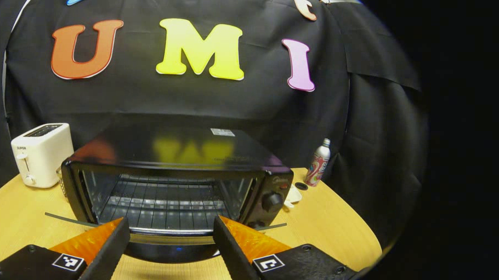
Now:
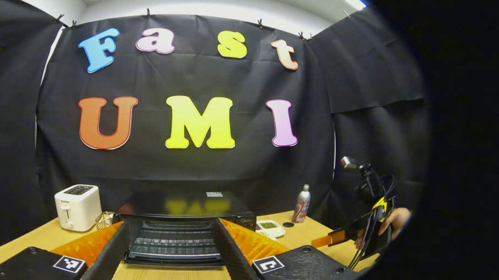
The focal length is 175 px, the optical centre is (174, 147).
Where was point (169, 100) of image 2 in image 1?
[163, 22]
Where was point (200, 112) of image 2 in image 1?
[203, 36]
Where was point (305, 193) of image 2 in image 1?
[324, 149]
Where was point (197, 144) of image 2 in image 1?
[197, 71]
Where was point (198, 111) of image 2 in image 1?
[199, 35]
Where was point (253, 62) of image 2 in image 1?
[267, 1]
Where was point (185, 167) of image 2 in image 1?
[180, 99]
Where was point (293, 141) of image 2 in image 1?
[310, 86]
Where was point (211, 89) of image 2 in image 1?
[217, 16]
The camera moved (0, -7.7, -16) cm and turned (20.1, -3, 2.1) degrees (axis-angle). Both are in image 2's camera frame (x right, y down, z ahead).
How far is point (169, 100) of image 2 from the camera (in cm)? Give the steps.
Same point in image 1: (163, 22)
Lens distortion: too large to triangulate
Depth by eye ≈ 81.6 cm
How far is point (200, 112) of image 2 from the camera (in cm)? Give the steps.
Same point in image 1: (203, 36)
Lens distortion: too large to triangulate
Depth by eye ≈ 85.1 cm
